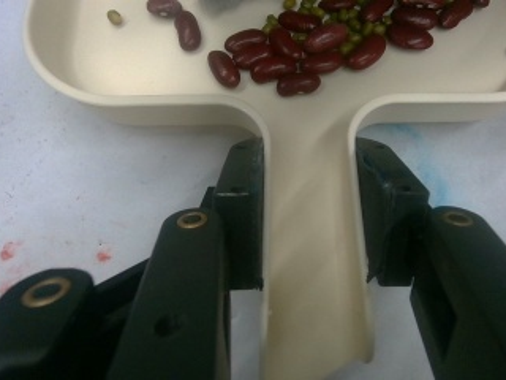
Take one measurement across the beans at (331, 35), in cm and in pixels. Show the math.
Real size ≈ 1.5 cm
Endpoints: (305, 43), (347, 31)
Apparent size = √((347 - 305)² + (43 - 31)²) = 44 px
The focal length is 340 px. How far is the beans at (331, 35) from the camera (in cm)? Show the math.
Depth = focal length × real size / apparent size = 340 × 1.5 / 44 = 11.6 cm
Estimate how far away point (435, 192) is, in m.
0.120
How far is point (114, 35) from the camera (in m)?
0.117
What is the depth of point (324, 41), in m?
0.112
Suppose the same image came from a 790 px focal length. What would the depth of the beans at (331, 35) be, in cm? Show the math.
Depth = focal length × real size / apparent size = 790 × 1.5 / 44 = 26.9 cm
